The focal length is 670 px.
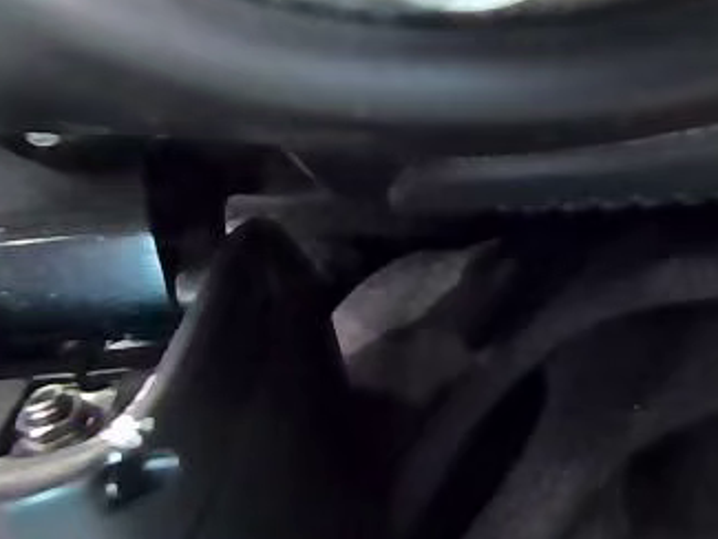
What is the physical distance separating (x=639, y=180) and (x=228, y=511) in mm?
50

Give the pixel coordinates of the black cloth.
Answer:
(694, 491)

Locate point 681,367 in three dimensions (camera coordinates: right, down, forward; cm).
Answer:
(3.3, 1.0, 6.6)

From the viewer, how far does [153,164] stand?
2.63 inches

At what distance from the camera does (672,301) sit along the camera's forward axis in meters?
0.066

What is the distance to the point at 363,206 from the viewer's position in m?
0.076

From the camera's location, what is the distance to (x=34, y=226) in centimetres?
6.6

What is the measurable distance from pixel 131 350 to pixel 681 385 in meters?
0.056

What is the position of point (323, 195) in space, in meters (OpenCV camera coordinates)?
(-0.004, -0.008, 0.077)

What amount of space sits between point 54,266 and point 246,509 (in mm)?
30

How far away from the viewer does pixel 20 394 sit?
0.205ft

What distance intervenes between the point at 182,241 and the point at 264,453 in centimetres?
2.3

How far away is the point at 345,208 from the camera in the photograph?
7.8 cm

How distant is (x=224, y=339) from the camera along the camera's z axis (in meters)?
0.065

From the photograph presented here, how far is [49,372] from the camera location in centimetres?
6.6
